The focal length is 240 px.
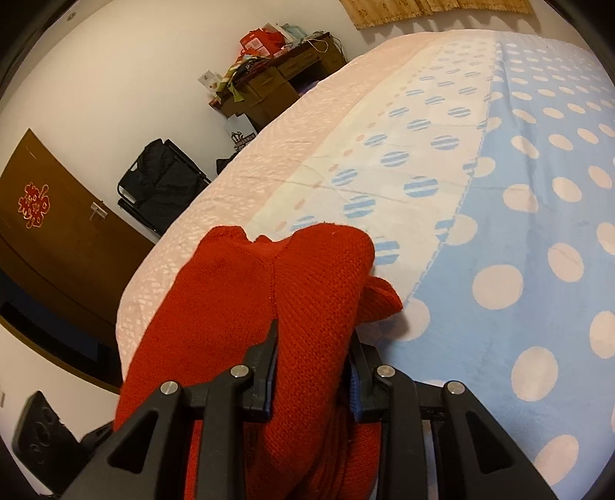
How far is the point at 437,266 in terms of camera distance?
0.428 feet

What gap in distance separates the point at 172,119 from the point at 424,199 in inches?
79.32

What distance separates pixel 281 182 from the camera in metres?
0.30

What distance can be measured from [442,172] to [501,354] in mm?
150

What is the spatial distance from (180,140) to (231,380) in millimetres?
2033

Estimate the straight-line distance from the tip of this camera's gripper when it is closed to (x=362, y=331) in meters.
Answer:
0.03

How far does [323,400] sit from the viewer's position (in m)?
0.07

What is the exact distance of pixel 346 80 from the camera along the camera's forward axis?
1.488 ft

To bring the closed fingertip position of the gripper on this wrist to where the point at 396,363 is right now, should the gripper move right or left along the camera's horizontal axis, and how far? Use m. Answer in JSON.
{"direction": "right", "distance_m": 0.045}

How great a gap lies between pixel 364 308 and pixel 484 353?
0.224 ft

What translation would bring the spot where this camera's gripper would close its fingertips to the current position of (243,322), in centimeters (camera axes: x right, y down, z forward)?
(-4.1, -0.2, 0.8)

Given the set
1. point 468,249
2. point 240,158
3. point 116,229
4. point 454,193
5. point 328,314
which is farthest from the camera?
point 116,229

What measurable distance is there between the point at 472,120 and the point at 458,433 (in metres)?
0.27

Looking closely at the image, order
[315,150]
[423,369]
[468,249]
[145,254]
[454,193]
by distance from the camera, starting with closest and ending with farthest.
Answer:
[423,369] < [468,249] < [454,193] < [315,150] < [145,254]

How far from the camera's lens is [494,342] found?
0.09 meters

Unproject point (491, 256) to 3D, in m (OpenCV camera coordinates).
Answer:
(0.109, -0.006, 0.112)

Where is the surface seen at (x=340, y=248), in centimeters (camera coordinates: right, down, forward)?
(1.3, -0.7, 9.9)

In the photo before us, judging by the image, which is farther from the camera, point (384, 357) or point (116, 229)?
point (116, 229)

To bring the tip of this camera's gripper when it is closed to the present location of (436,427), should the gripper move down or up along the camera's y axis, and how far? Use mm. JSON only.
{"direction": "down", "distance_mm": 17}

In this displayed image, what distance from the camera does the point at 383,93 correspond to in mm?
306

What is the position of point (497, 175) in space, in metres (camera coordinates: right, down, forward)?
(0.147, -0.070, 0.132)

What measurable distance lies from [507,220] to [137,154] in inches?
80.46

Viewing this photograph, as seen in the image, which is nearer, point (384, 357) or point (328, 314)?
point (328, 314)

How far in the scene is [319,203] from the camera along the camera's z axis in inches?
9.06

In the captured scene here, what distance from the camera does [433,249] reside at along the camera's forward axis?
13.9 cm

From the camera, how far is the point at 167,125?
137.0cm

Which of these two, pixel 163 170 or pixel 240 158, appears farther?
pixel 163 170
